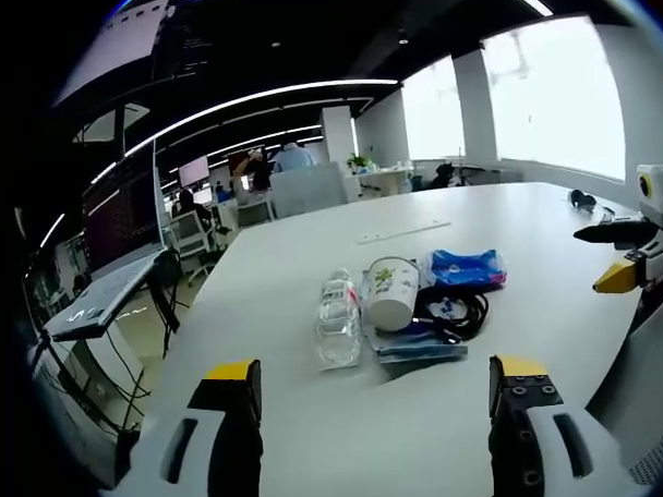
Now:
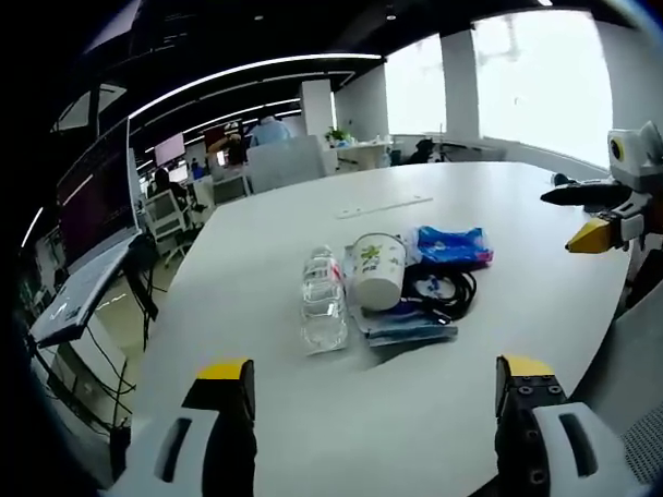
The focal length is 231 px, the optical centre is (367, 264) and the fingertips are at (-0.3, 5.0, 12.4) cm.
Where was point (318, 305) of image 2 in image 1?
[333, 324]
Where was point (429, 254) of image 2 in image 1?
[443, 277]
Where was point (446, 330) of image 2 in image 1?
[456, 350]
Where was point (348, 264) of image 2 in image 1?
[364, 287]
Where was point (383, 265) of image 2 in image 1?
[395, 287]
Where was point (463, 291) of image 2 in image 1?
[476, 312]
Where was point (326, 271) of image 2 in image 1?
[342, 293]
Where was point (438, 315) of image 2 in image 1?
[449, 335]
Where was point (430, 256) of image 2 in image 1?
[444, 279]
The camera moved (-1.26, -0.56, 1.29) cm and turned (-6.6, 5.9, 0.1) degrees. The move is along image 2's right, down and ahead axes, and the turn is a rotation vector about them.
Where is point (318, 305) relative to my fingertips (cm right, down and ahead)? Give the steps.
Same point in image 1: (333, 324)
Lens distortion: small
With the camera's turn undone = (333, 324) rotated by (6.6, -5.9, -0.1) degrees = (309, 297)
Shift in x = 309 − 318 = -9 px, too small to triangulate
Depth ≈ 24.2 cm
Right of the camera ≈ -5.3 cm
Down from the camera ≈ 4.5 cm
From the fingertips = (right, down, depth) − fingertips = (-5.3, 4.5, 24.2) − (-0.3, 5.0, 12.4) = (-5.0, -0.5, 11.8) cm
Between the fingers? no
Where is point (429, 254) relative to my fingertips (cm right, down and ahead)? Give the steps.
Same point in image 1: (443, 277)
Lens distortion: too large to triangulate
Depth ≈ 34.3 cm
Right of the camera = (x − centre x) × depth ÷ focal length = (429 − 367) × 34.3 ÷ 231 = 9.2 cm
Down from the camera = (y − centre y) × depth ÷ focal length = (254 − 264) × 34.3 ÷ 231 = -1.5 cm
From the fingertips = (right, down, depth) − fingertips = (9.2, -1.5, 34.3) − (-0.3, 5.0, 12.4) = (9.5, -6.5, 21.9) cm
Between the fingers? no
